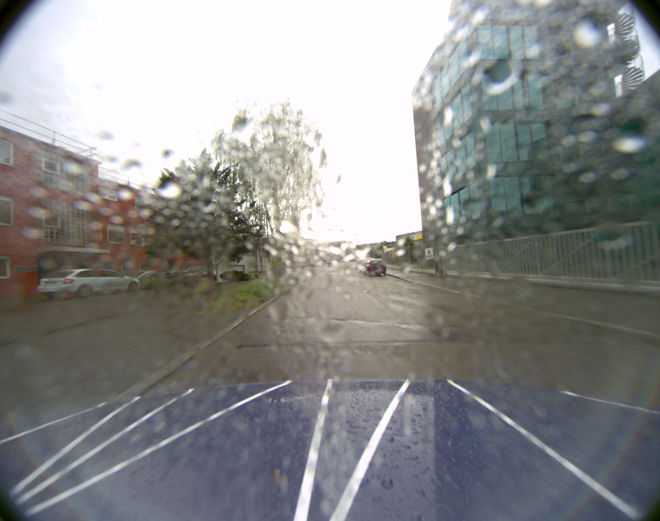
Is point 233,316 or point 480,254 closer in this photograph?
point 233,316

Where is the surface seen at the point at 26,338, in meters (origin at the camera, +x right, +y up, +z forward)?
(-6.79, -1.68, 5.17)

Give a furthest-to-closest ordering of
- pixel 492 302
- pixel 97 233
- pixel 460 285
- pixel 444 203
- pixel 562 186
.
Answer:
pixel 444 203, pixel 562 186, pixel 97 233, pixel 460 285, pixel 492 302

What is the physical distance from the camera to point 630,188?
675 inches

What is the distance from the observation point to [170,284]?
16.1 metres

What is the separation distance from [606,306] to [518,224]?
12912 millimetres

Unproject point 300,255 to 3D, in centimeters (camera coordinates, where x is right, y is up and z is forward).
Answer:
(-922, 228, 6899)

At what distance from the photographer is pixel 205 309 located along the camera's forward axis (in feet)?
24.0

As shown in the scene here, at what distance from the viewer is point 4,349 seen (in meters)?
4.55

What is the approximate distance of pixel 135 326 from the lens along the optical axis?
6.11 metres

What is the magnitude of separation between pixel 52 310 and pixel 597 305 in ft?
59.3

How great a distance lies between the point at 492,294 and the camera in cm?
908

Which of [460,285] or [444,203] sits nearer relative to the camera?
[460,285]

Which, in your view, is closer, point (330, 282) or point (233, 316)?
point (233, 316)

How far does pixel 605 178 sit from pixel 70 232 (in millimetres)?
39531

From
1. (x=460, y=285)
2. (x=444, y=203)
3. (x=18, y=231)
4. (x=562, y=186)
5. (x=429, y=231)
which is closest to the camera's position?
(x=460, y=285)

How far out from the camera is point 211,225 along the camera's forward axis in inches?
517

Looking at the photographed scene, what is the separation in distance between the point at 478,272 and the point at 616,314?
24.6 feet

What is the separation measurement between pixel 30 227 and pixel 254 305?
1597 centimetres

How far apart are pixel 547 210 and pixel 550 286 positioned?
1907 cm

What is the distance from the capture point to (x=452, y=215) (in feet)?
70.2

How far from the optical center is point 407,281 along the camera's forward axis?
51.0ft

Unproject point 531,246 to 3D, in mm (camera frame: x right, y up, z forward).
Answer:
(8412, 698, 9762)
